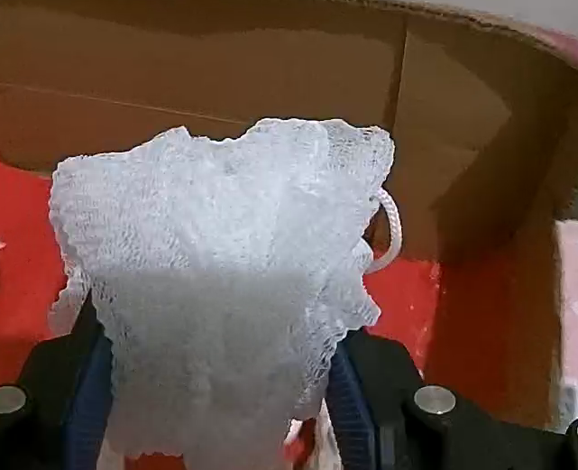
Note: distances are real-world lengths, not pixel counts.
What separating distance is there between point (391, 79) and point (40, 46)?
166mm

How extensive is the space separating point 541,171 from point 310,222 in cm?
15.6

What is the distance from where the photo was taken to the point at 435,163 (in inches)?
9.15

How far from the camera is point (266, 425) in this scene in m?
0.105

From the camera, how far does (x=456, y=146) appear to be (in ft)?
0.731

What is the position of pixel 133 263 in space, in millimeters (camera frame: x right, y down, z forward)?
(-29, 6, 101)

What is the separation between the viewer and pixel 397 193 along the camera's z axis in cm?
25.2

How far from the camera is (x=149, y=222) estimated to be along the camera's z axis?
0.335 ft

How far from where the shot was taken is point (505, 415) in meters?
0.203

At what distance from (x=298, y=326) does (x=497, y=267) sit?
187mm

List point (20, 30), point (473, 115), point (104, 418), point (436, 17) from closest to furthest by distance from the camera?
1. point (104, 418)
2. point (436, 17)
3. point (473, 115)
4. point (20, 30)

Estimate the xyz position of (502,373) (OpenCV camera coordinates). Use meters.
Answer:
(0.091, 0.060, 0.220)

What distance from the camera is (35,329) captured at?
0.838 feet

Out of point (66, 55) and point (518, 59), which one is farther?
point (66, 55)

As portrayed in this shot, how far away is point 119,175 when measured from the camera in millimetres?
111

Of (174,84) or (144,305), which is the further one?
(174,84)

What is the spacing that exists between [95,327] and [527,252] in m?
0.191
